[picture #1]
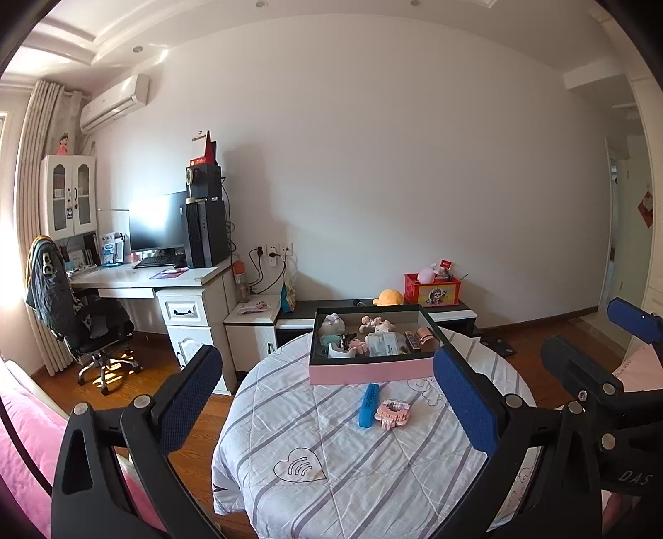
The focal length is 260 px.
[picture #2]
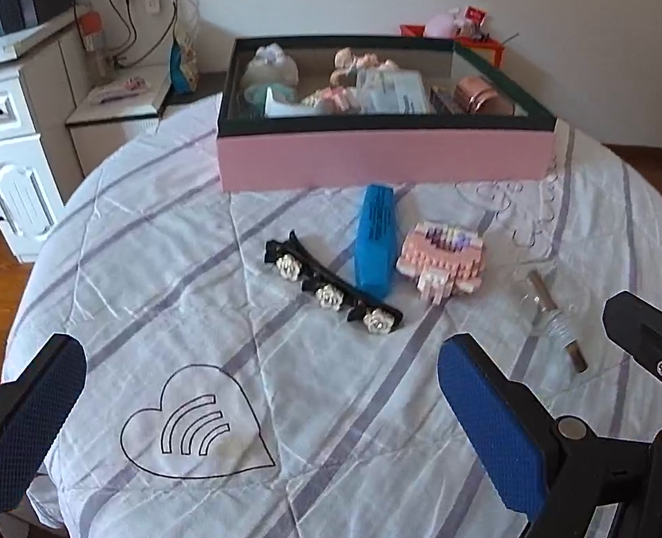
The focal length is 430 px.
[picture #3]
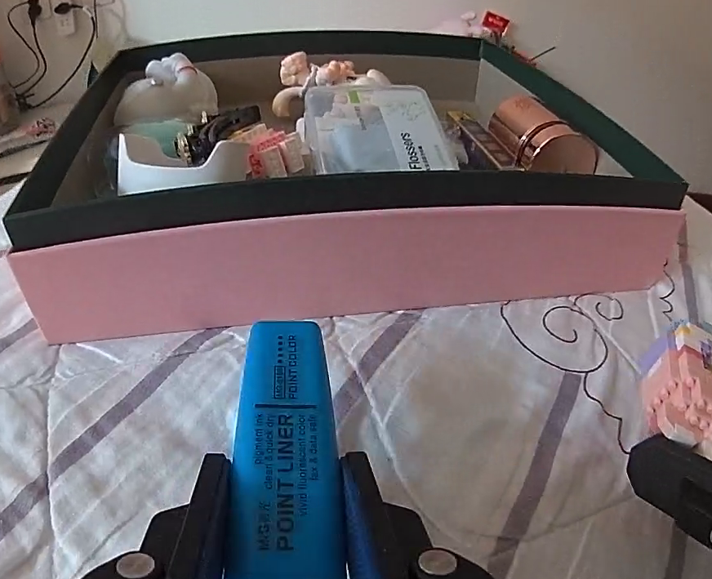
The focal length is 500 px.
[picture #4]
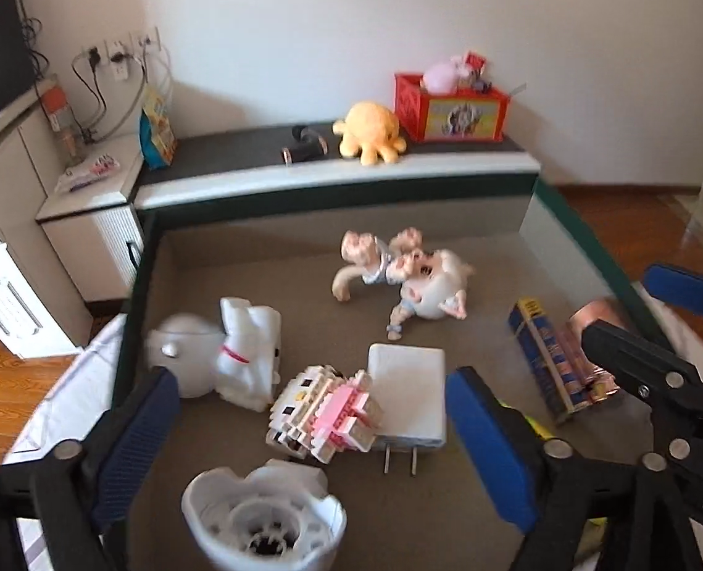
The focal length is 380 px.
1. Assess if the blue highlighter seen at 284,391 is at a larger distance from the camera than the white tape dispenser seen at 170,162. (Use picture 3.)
no
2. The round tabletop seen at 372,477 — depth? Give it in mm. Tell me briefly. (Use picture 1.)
Roughly 247 mm.
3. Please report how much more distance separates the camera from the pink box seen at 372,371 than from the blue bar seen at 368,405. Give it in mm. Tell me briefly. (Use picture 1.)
Estimated 70 mm.
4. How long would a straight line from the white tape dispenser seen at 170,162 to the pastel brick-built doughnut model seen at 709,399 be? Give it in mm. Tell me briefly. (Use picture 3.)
Just about 205 mm.
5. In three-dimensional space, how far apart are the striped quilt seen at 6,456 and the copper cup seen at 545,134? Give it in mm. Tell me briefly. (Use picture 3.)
283 mm or so.
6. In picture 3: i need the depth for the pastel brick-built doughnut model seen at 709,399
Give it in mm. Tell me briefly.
Somewhere near 114 mm.
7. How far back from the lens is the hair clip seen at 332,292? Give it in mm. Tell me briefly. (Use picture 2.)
Close to 234 mm.
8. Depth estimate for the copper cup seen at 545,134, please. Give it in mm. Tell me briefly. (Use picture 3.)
About 248 mm.
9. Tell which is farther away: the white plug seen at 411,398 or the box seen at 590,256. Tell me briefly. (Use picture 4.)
The box is farther.
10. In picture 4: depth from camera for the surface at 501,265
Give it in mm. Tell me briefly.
I'd say 271 mm.
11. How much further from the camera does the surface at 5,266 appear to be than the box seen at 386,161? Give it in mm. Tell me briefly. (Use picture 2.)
Around 850 mm, I think.
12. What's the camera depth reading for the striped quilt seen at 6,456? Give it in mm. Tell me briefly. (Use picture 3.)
The depth is 130 mm.
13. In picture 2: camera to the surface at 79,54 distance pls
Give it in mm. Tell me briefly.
Roughly 1058 mm from the viewpoint.
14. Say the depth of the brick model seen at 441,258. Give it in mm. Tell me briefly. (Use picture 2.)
Roughly 241 mm from the viewpoint.
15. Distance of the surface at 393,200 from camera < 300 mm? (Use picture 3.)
yes
